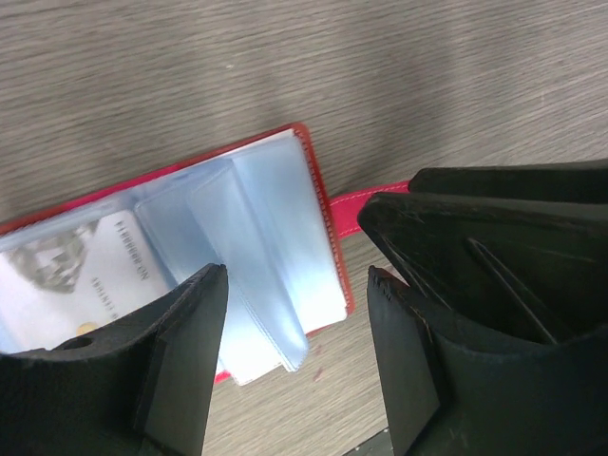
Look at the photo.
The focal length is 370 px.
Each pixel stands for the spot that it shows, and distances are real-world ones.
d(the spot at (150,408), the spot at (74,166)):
10 cm
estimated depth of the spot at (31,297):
14 cm
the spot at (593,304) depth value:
9 cm
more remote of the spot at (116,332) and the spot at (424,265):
the spot at (424,265)
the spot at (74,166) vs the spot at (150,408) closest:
the spot at (150,408)
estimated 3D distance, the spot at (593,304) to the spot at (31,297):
18 cm
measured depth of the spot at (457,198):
11 cm
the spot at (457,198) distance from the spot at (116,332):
10 cm
